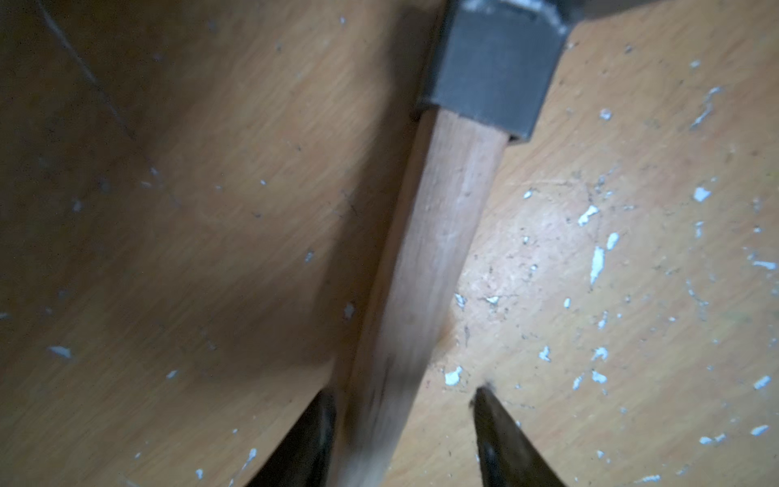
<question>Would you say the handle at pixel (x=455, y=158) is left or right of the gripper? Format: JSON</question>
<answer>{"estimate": "right"}</answer>
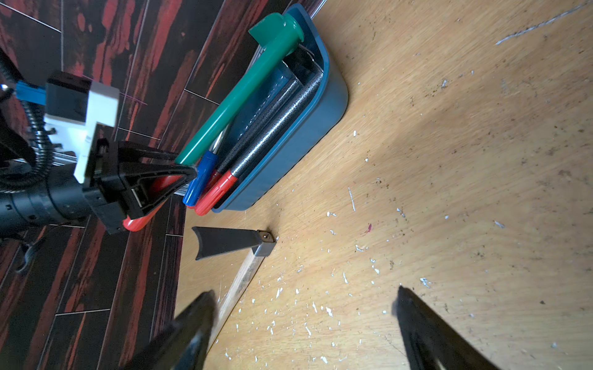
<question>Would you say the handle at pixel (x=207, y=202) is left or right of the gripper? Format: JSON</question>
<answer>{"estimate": "left"}</answer>
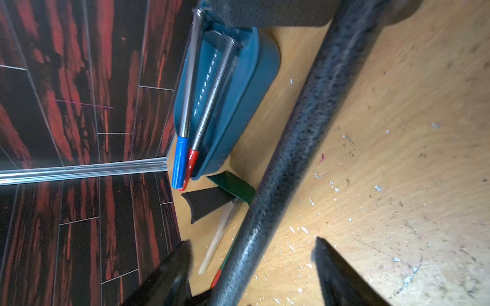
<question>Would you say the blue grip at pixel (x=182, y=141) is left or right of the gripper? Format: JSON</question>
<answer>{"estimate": "left"}</answer>
